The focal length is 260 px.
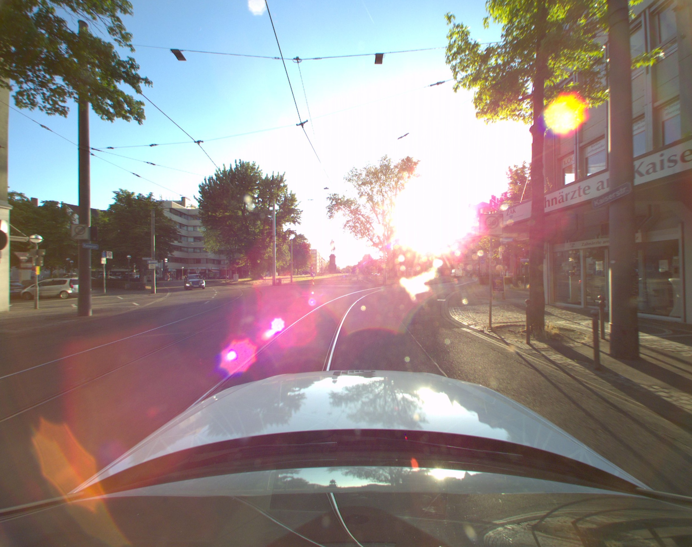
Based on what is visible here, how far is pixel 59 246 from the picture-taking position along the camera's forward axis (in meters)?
21.4

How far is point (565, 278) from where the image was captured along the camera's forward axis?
11018 millimetres

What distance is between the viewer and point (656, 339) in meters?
5.42

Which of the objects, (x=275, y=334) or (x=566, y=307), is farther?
(x=566, y=307)

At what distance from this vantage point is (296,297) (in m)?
16.2

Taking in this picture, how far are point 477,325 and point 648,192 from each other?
17.1 feet

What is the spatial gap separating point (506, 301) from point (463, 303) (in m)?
1.92

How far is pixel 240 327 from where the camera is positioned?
747 cm

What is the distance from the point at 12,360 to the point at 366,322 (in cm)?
767

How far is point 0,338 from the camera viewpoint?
6794mm

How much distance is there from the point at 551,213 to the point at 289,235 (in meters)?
44.2

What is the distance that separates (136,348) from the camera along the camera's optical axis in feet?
17.9

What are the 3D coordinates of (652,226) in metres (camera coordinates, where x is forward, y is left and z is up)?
(7.69, -8.95, 1.32)

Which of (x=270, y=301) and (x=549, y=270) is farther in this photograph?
(x=270, y=301)

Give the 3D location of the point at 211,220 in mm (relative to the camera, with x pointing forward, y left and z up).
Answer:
(40800, 21951, 7997)

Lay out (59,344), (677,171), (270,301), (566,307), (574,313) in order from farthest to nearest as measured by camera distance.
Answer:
(270,301) → (566,307) → (574,313) → (59,344) → (677,171)

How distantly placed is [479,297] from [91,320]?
60.2 feet

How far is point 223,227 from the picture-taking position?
4982 cm

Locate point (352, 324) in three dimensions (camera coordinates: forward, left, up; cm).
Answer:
(780, -4, -155)

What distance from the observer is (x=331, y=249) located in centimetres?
7996

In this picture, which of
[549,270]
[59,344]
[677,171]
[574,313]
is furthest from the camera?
[549,270]

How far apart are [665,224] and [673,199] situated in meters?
1.34

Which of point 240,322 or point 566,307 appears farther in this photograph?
point 566,307
